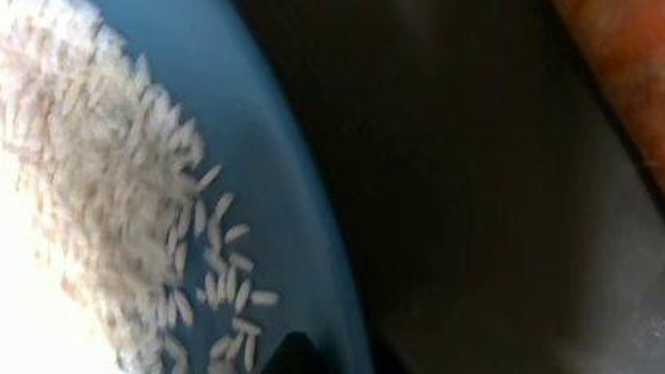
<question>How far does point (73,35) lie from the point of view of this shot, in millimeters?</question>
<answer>It's 118 millimeters away.</answer>
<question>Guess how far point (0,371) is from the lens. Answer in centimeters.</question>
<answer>Roughly 13.2 centimeters.</answer>
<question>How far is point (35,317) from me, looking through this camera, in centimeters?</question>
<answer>That's 12.7 centimeters.</answer>
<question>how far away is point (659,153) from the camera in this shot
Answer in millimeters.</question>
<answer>The camera is 75 millimeters from point (659,153).</answer>
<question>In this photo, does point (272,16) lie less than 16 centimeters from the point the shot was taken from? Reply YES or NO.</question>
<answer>YES.</answer>
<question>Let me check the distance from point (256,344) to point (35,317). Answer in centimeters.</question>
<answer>Looks like 5.9 centimeters.</answer>
